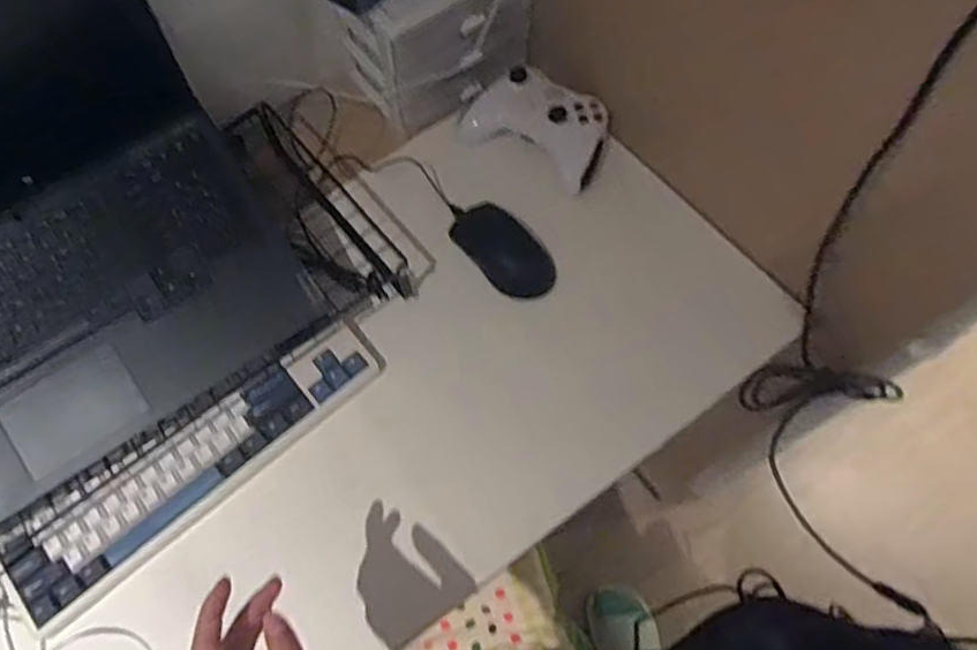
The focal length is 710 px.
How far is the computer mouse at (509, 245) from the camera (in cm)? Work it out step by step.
Opposite edges: (455, 208), (538, 298)
Actual span: about 12.0 cm
Span in the image = sqrt((538 - 455)^2 + (298 - 208)^2) = 122 px
Distance = focal length * actual span / span in the image = 710 * 12.0 / 122 = 69.8 cm
